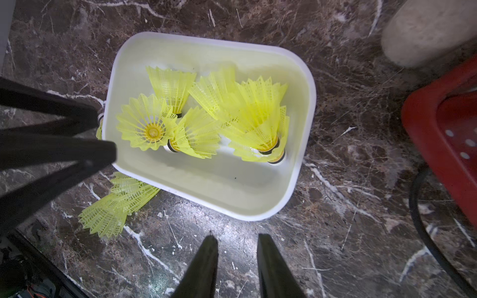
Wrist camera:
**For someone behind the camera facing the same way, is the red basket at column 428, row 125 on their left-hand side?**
no

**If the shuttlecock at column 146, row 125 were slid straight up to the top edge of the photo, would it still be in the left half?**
yes

